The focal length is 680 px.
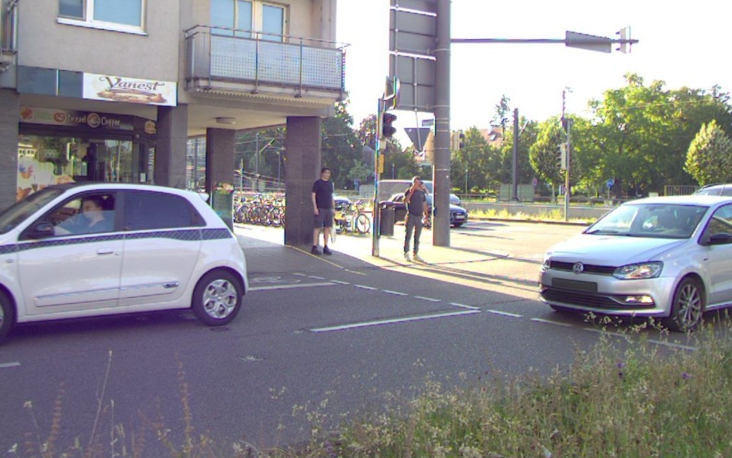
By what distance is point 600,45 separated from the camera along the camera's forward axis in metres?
23.1

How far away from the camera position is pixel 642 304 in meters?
7.98

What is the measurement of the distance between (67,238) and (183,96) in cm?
834

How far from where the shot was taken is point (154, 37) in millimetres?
13651

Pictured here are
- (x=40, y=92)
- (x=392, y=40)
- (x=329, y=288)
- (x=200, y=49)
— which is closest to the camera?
(x=329, y=288)

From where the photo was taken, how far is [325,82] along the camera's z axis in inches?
600

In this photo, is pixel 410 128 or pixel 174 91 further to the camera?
pixel 410 128

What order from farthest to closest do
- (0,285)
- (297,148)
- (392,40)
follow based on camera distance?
(392,40), (297,148), (0,285)

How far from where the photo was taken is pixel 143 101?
1489 centimetres

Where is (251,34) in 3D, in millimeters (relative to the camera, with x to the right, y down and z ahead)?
(-2477, -4046, 14267)

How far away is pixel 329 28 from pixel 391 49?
108 inches

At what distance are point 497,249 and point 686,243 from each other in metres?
9.29

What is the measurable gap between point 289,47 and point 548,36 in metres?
10.1

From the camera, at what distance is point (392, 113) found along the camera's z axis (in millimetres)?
15326

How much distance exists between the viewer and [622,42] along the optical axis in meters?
23.8

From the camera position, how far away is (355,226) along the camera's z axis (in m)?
23.7

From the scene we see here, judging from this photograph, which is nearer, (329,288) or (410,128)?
(329,288)

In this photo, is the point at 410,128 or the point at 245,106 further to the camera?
the point at 410,128

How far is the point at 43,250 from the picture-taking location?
621 cm

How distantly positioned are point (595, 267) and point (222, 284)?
4300 mm

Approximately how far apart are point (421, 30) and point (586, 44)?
21.0 ft

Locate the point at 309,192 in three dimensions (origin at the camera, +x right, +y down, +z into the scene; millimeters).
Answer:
(-1304, -795, 15241)

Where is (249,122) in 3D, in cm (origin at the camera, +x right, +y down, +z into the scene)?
(-348, -305, 1978)
